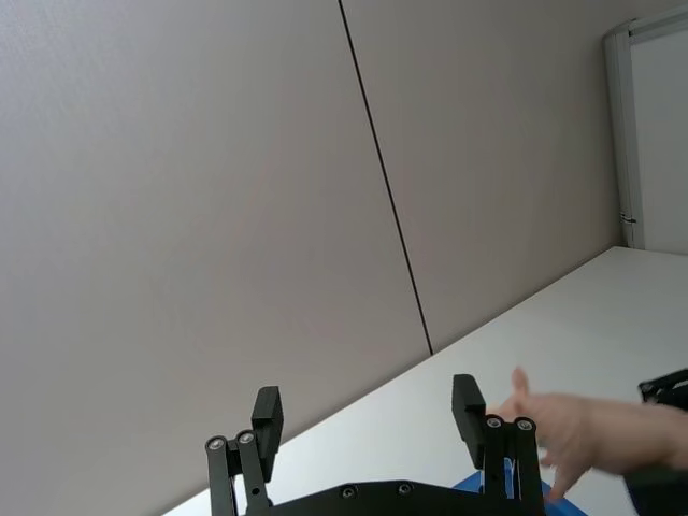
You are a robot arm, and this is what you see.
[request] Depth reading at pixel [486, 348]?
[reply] 22.8 inches
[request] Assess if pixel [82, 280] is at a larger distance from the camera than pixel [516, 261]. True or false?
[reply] False
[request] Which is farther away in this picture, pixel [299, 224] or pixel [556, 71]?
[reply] Pixel [556, 71]
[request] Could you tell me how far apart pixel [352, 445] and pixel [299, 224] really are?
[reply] 10.2 inches
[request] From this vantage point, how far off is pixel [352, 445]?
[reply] 18.8 inches
